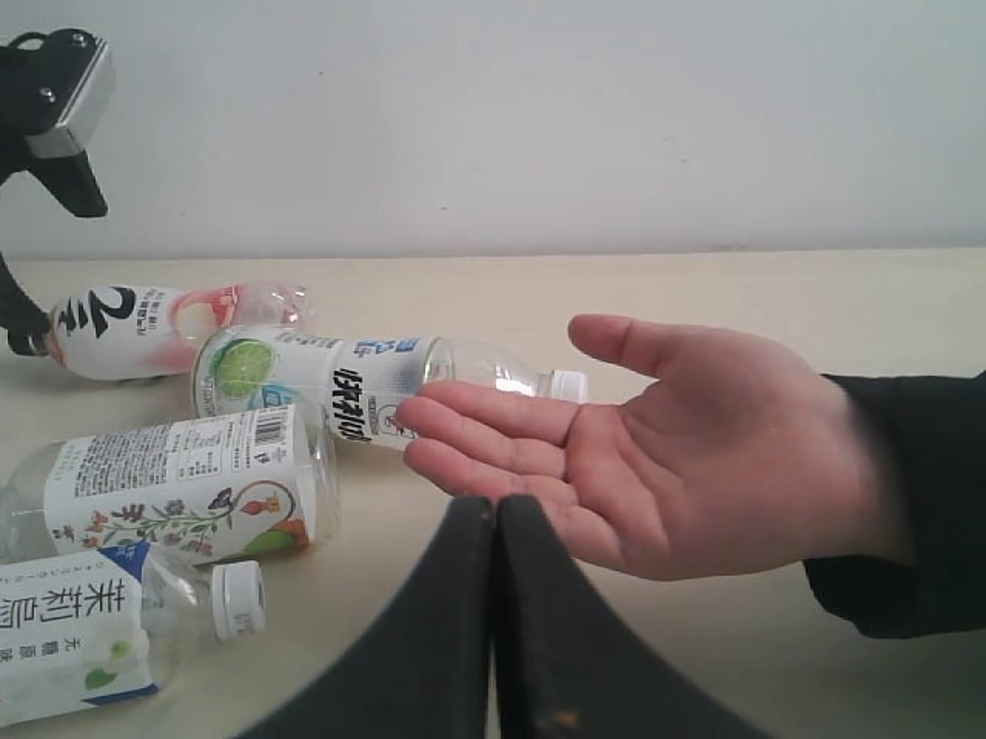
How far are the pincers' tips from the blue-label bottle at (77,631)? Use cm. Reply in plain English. About 23.9 centimeters.
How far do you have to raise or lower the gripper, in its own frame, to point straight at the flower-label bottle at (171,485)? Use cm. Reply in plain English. The up/down move of the end effector in its own frame that lines it up with the flower-label bottle at (171,485) is 10.5 centimeters down.
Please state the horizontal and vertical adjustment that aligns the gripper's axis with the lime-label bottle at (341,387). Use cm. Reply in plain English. Aligning the claw with the lime-label bottle at (341,387) in the end effector's frame takes 7.8 centimeters to the left and 9.7 centimeters down.
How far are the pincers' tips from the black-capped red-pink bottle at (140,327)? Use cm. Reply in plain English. About 41.8 centimeters.
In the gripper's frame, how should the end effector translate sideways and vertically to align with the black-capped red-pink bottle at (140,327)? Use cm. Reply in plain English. Move 21.3 centimeters to the left and 8.6 centimeters down.
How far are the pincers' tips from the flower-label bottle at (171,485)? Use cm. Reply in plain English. About 25.9 centimeters.
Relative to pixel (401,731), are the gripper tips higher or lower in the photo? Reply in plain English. In the photo, the gripper tips appear higher than pixel (401,731).
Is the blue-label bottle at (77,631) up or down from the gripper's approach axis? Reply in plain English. For pointing at the blue-label bottle at (77,631), the required vertical shift in the end effector's frame is down.
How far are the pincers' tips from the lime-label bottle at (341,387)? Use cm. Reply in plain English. About 30.6 centimeters.
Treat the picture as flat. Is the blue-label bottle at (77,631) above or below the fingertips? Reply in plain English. In the picture, the blue-label bottle at (77,631) is below the fingertips.
